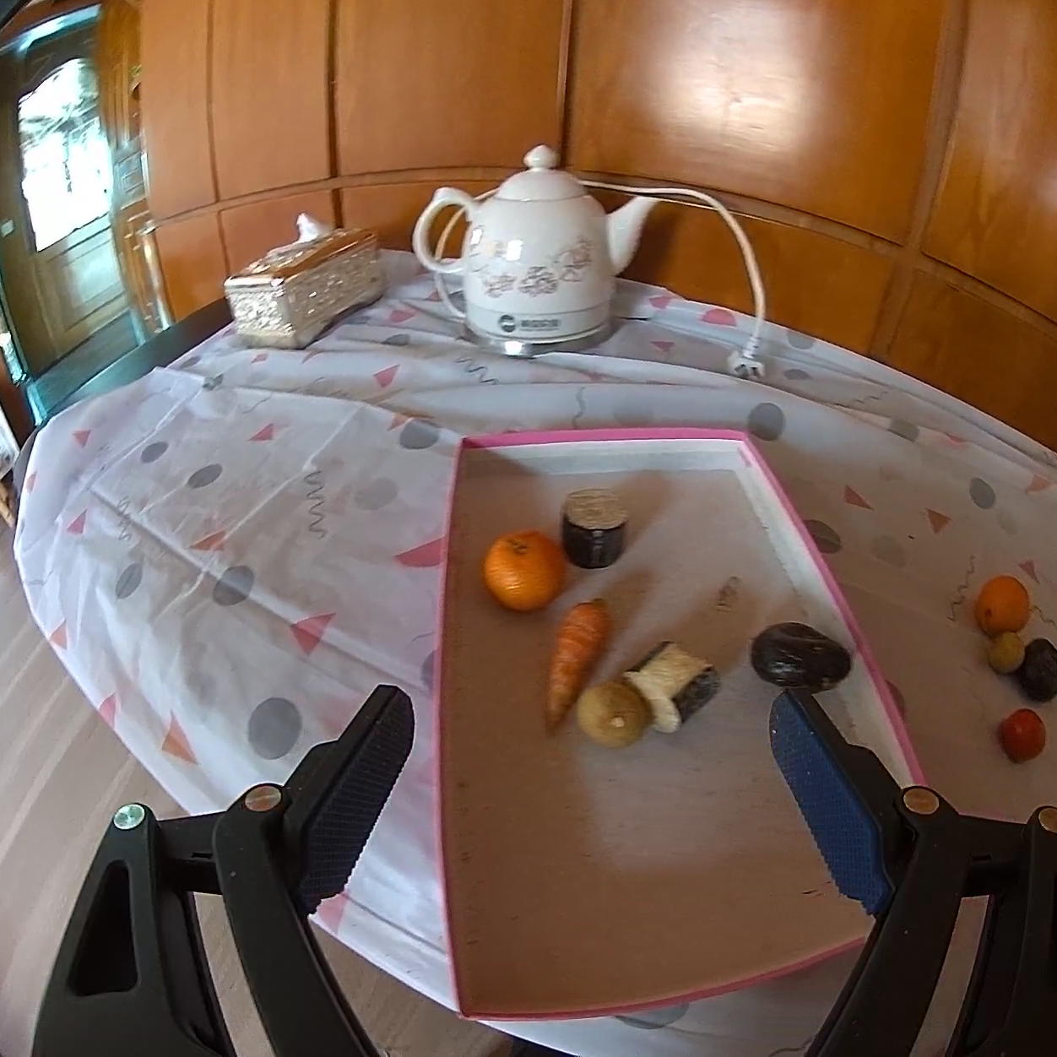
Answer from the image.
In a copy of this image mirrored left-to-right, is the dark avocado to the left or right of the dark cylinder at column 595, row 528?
Left.

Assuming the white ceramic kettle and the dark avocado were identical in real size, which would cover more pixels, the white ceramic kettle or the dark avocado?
The dark avocado.

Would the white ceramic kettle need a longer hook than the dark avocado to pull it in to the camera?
Yes.

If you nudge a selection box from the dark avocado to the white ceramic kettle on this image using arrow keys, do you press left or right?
Left.

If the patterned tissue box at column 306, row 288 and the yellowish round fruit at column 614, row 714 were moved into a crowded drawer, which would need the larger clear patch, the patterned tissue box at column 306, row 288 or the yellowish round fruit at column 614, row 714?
The patterned tissue box.

